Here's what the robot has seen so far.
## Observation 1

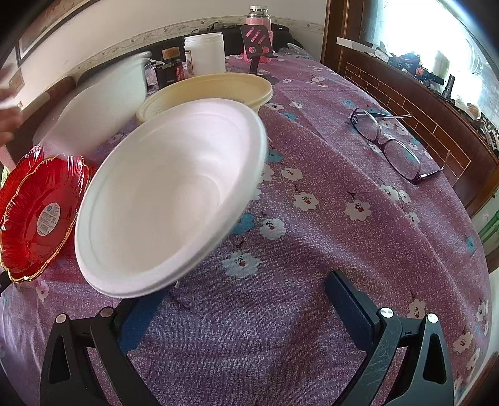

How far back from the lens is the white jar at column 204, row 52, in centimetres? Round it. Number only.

29

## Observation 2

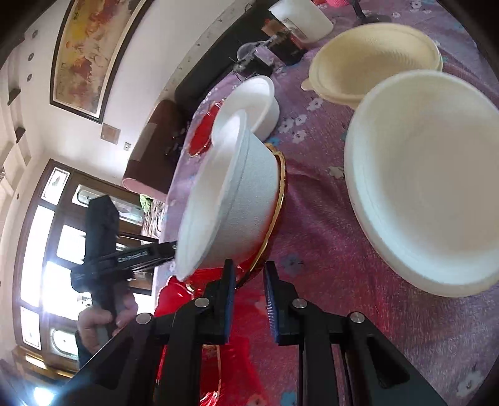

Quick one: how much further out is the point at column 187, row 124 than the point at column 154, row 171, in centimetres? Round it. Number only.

27

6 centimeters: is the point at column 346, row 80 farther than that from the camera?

Yes.

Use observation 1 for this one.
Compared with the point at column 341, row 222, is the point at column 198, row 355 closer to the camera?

Yes.

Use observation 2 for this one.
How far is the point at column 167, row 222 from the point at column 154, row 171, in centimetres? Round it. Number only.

117

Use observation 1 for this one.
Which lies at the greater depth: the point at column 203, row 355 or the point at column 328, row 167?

point at column 328, row 167

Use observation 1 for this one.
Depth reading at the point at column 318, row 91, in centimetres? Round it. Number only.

26

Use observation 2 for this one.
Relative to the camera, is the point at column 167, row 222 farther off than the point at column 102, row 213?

Yes.

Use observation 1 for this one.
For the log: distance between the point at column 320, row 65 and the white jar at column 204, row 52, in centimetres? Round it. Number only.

34

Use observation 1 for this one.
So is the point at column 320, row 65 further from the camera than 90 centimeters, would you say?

No.

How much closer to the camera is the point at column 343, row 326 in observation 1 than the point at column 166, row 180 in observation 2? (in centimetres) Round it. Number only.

137

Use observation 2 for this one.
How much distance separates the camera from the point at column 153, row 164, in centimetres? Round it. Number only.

138

